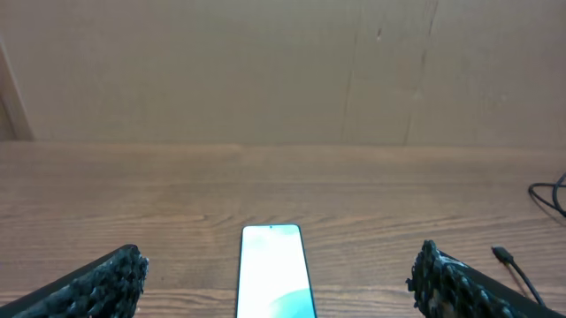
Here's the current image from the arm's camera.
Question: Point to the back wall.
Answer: column 265, row 71

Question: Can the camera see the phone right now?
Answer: Yep.

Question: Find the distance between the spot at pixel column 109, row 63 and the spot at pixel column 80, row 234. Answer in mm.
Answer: 351 mm.

